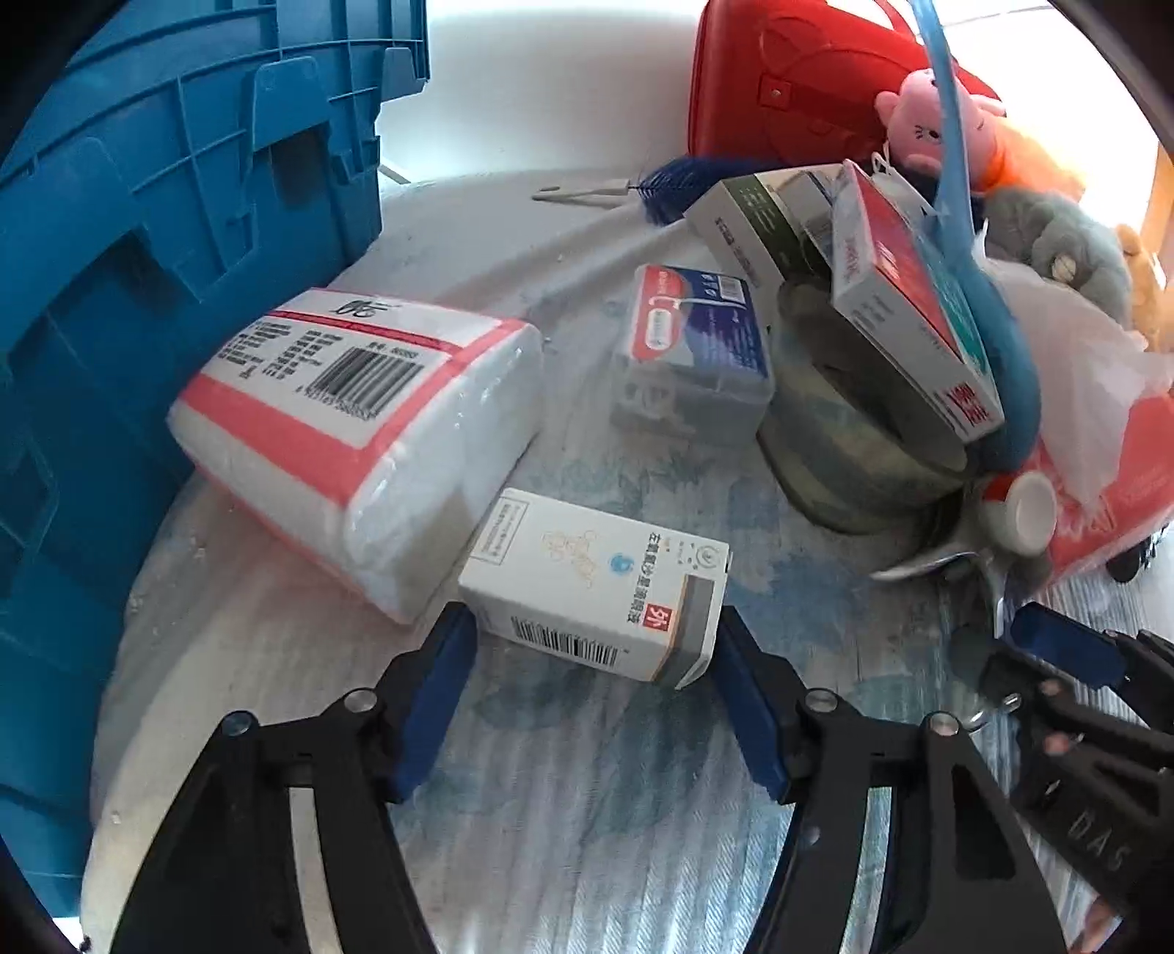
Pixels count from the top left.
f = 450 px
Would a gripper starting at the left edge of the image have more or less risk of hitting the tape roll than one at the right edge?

less

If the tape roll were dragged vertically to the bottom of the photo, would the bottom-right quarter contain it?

yes

